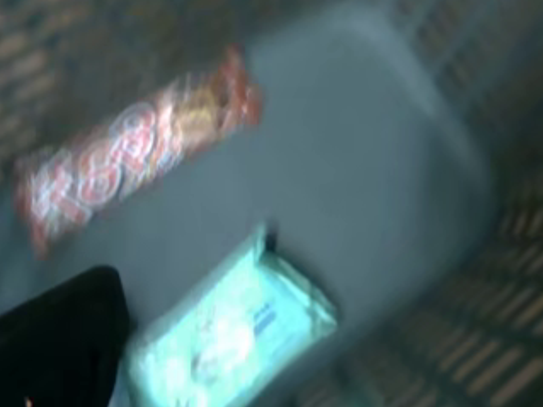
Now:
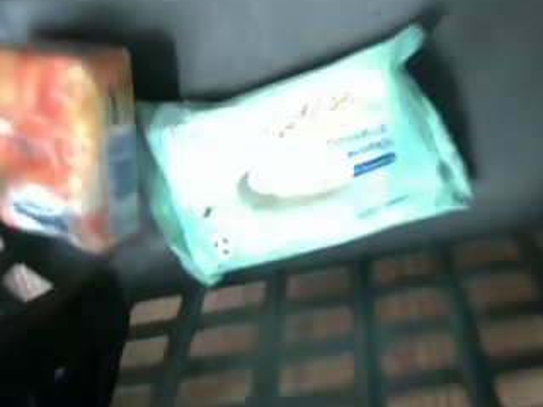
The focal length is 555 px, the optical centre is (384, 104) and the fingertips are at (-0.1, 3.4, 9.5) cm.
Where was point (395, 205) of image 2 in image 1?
[287, 343]
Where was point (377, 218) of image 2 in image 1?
[279, 356]
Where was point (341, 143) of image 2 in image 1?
[240, 320]
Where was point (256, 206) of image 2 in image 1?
[206, 384]
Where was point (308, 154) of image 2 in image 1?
[223, 336]
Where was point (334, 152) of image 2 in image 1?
[238, 326]
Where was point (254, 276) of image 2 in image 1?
out of view
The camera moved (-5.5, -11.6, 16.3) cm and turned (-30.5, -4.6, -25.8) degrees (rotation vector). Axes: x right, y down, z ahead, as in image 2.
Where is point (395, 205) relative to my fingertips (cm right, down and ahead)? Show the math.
Same point in image 1: (287, 343)
Lens distortion: small
With the camera's turn undone = (287, 343) rotated by (30.5, 4.6, 25.8) degrees = (313, -9)
Shift in y = -9 - 205 = -214 px
Pixels from centre = -9 - 104 = -113 px
Depth = (focal length * move down - pixels from centre * move ahead) / shift = (555 * (-11.6) - (-113) * 16.3) / (-214) = (-6438 - (-1841.9)) / (-214) = -4596.1 / (-214) = 21.5 cm
Right of the camera = (x - centre x) * depth / focal length = (395 - 384) * 21.5 / 555 = 0.4 cm
Down from the camera = (y - centre y) * depth / focal length = (205 - 104) * 21.5 / 555 = 3.9 cm
From the fingertips = (right, down, depth) - fingertips = (0.4, 3.9, 21.5) - (-0.1, 3.4, 9.5) = (0.5, 0.5, 12.0) cm
Between the fingers? no
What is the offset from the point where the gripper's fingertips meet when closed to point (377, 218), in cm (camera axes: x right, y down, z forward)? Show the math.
Same point in image 1: (279, 356)
Lens distortion: small
With the camera's turn undone = (279, 356) rotated by (30.5, 4.6, 25.8) degrees = (302, -2)
Shift in y = -2 - 218 = -220 px
Pixels from centre = -2 - 104 = -106 px
Depth = (focal length * move down - pixels from centre * move ahead) / shift = (555 * (-11.6) - (-106) * 16.3) / (-220) = (-6438 - (-1727.8)) / (-220) = -4710.2 / (-220) = 21.4 cm
Right of the camera = (x - centre x) * depth / focal length = (377 - 384) * 21.4 / 555 = -0.3 cm
Down from the camera = (y - centre y) * depth / focal length = (218 - 104) * 21.4 / 555 = 4.4 cm
From the fingertips = (right, down, depth) - fingertips = (-0.3, 4.4, 21.4) - (-0.1, 3.4, 9.5) = (-0.2, 1.0, 11.9) cm
Between the fingers? no
